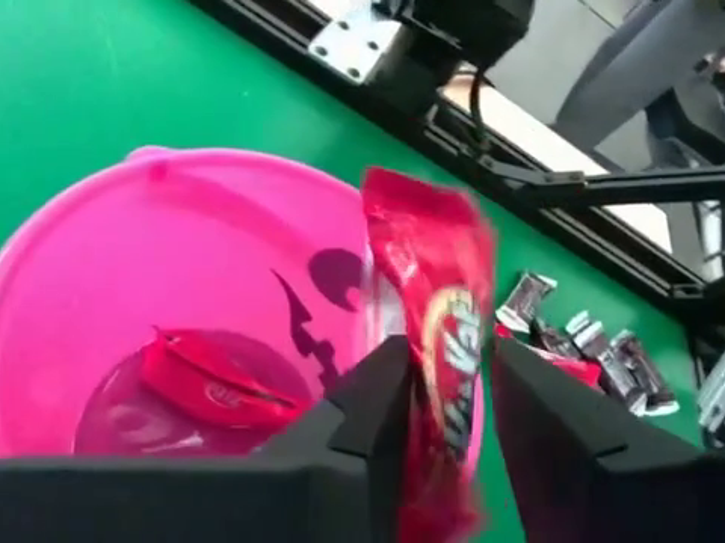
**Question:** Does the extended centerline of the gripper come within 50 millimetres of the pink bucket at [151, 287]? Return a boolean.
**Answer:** False

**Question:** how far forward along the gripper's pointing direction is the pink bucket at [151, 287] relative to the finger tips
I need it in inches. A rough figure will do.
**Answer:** Something like 3 inches.

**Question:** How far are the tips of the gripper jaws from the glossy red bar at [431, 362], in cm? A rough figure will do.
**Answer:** Something like 2 centimetres.

